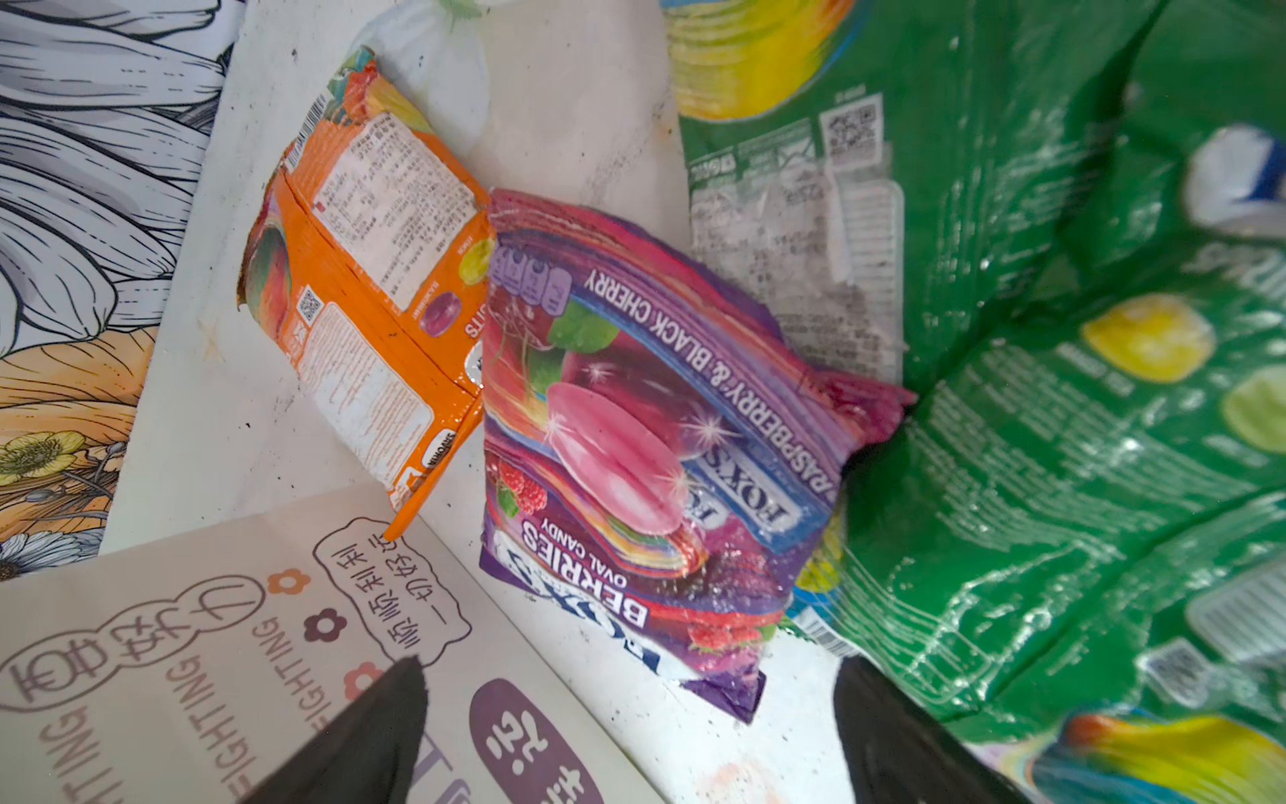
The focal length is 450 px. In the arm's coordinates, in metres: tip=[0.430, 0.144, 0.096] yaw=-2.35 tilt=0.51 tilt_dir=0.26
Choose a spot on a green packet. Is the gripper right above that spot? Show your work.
Green packet: pixel (899, 135)
Spot straight below the gripper: (684, 585)
Error right in the image ≈ 0.042 m
Error up in the image ≈ 0.103 m
Image right, in the arm's axes = (cos(yaw), sin(yaw)) = (cos(-2.35), sin(-2.35)) = (-0.703, -0.711)
Image up, in the arm's axes = (-sin(yaw), cos(yaw)) = (0.711, -0.703)
Move = error right × image right + error up × image up = 0.042 × (-0.703, -0.711) + 0.103 × (0.711, -0.703) = (0.044, -0.102) m
Goal = tip + move = (0.430, 0.144) + (0.044, -0.102) = (0.474, 0.042) m
Distance to move = √(0.044² + (-0.102)²) = 0.111 m
Lined up (within 0.02 m)? 0.111 ≥ 0.02, so no
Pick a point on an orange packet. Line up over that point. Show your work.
Orange packet: pixel (372, 238)
Spot straight below the gripper: (684, 585)
Error right in the image ≈ -0.131 m
Error up in the image ≈ 0.097 m
Image right, in the arm's axes = (cos(yaw), sin(yaw)) = (cos(-2.35), sin(-2.35)) = (-0.703, -0.711)
Image up, in the arm's axes = (-sin(yaw), cos(yaw)) = (0.711, -0.703)
Move = error right × image right + error up × image up = -0.131 × (-0.703, -0.711) + 0.097 × (0.711, -0.703) = (0.161, 0.025) m
Goal = tip + move = (0.430, 0.144) + (0.161, 0.025) = (0.591, 0.169) m
Distance to move = √(0.161² + 0.025²) = 0.163 m
Lined up before the move (within 0.02 m)? 0.163 ≥ 0.02, so no
